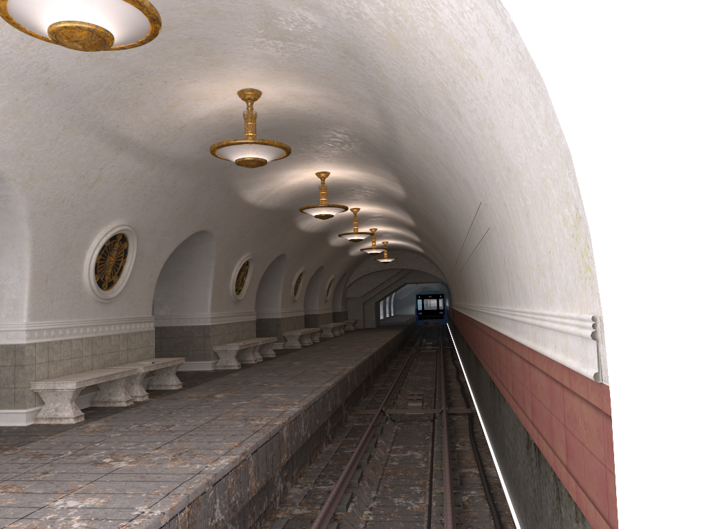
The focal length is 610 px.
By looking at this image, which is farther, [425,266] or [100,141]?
[425,266]

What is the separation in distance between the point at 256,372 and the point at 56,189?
624 centimetres

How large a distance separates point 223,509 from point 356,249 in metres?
21.7

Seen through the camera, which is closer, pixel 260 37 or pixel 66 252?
pixel 260 37

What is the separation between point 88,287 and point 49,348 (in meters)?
1.09

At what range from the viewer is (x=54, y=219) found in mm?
7528

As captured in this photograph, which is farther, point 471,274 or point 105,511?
point 471,274

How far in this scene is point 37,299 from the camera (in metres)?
7.59

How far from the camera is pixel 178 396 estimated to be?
9343 millimetres

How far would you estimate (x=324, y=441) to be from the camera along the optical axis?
10082mm

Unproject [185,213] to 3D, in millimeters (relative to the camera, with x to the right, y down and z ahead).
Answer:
(-2917, -896, 10666)

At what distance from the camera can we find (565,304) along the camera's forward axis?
2983 millimetres

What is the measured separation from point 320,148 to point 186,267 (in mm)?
4611

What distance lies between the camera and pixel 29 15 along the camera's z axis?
12.6 feet

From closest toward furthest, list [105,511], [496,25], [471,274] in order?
[496,25], [105,511], [471,274]

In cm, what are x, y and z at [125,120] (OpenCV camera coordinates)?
(-272, -172, 733)

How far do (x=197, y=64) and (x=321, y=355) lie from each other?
34.9 ft

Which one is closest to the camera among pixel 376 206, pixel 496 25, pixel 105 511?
pixel 496 25

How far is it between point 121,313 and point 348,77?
219 inches

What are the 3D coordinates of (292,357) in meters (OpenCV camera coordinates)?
(-1.55, 2.41, 15.90)

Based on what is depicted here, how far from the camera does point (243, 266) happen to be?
15.4 meters

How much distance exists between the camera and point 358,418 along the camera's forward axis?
41.1 ft

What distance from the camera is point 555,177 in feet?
8.93
